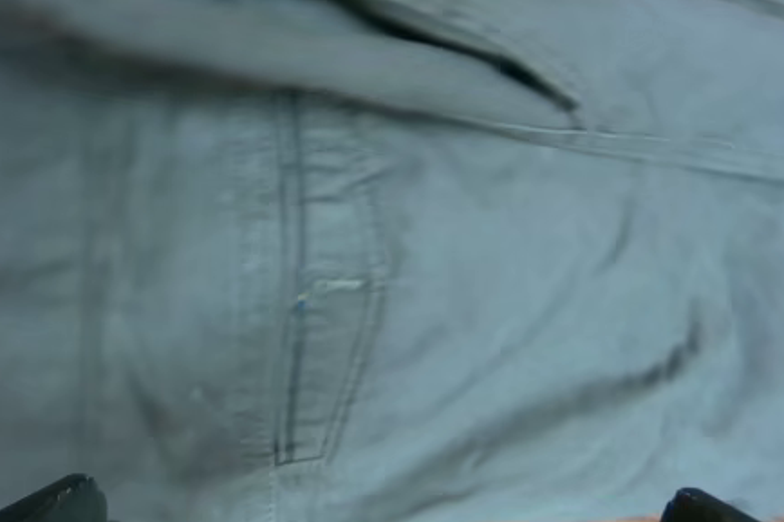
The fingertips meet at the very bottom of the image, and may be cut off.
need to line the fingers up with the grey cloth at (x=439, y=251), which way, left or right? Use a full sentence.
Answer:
In this image, the grey cloth sits on the gripper's right.
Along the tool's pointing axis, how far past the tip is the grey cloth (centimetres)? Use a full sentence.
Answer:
Moving straight along its axis, the tool tip reaches the level of the grey cloth after 15.1 cm.
